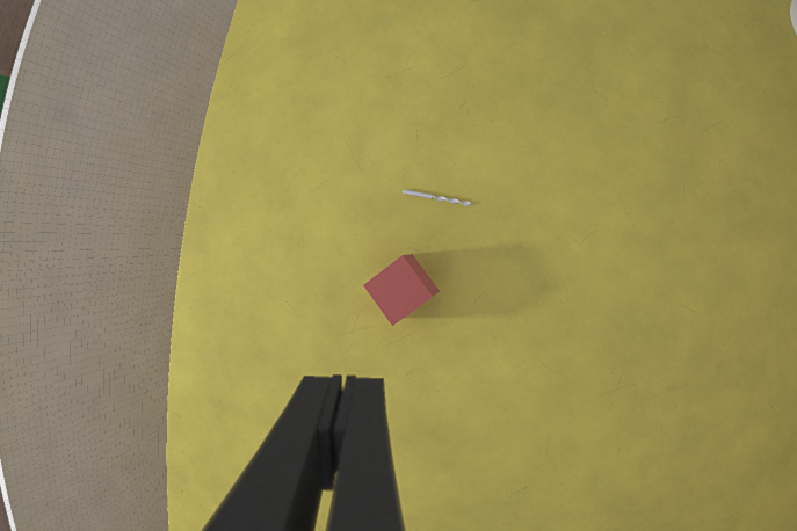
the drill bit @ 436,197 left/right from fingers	right: 5 centimetres
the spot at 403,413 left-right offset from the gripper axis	right: 2 centimetres
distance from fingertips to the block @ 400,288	24 centimetres
